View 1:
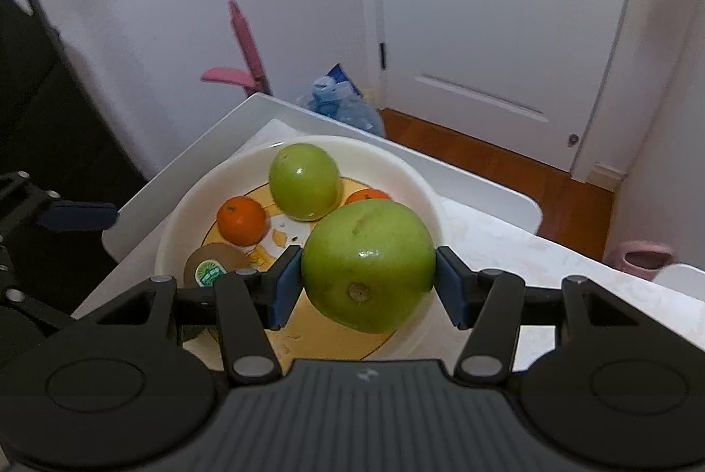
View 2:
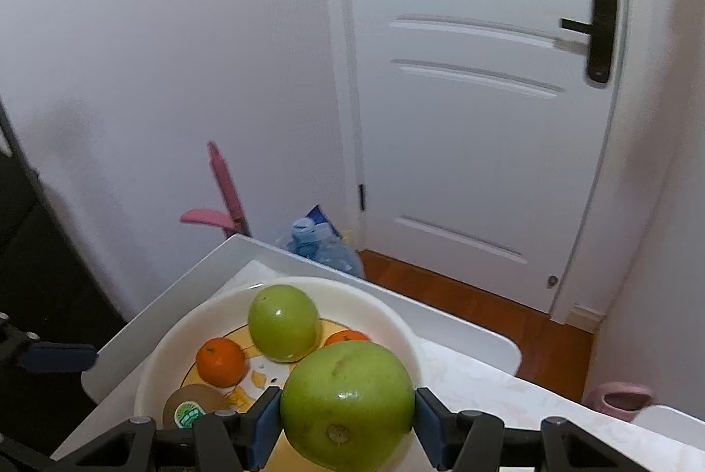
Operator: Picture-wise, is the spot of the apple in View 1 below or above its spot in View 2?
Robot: above
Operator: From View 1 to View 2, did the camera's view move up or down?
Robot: up
